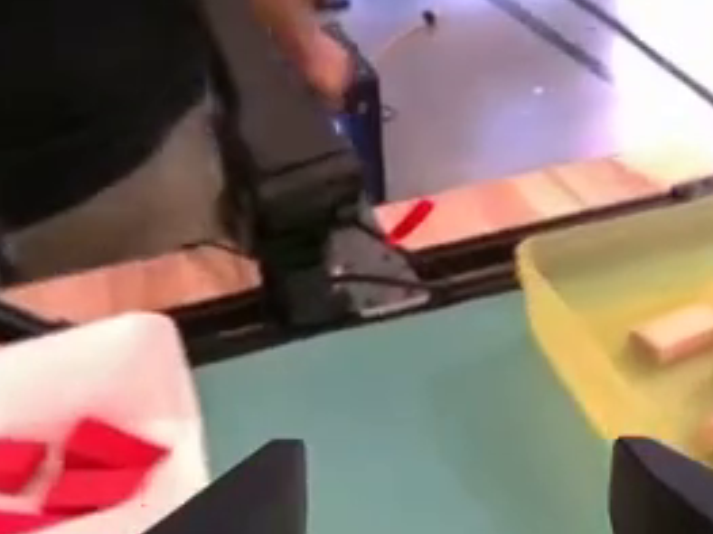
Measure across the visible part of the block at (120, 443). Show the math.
Physical size ≈ 4.9 cm
Edges: (66, 443), (150, 443)
Size in the image = 150 − 66 = 84 px
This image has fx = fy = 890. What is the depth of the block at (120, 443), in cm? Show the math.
Distance = focal length × physical size / size in the image = 890 × 4.9 / 84 = 51.9 cm
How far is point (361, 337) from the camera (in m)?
0.63
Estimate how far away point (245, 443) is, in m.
0.56
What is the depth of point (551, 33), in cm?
355.8
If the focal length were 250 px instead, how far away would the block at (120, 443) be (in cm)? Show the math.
Distance = focal length × physical size / size in the image = 250 × 4.9 / 84 = 14.6 cm
